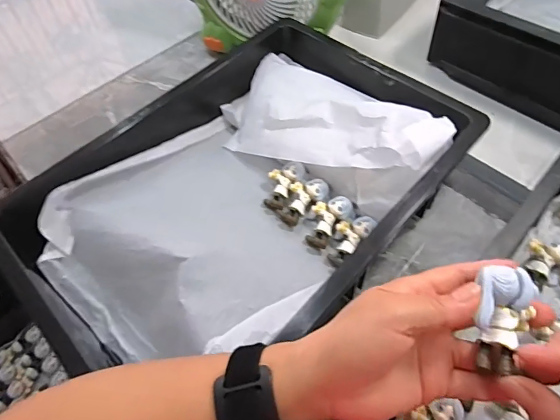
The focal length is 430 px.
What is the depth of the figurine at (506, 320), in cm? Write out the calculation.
Opposite edges: (508, 266), (504, 375)
Real span ≈ 6.5 cm
Span in the image = √((508 − 504)² + (375 − 266)²) = 109 px
Distance from the camera = focal length × real span ÷ span in the image = 430 × 6.5 ÷ 109 = 25.6 cm
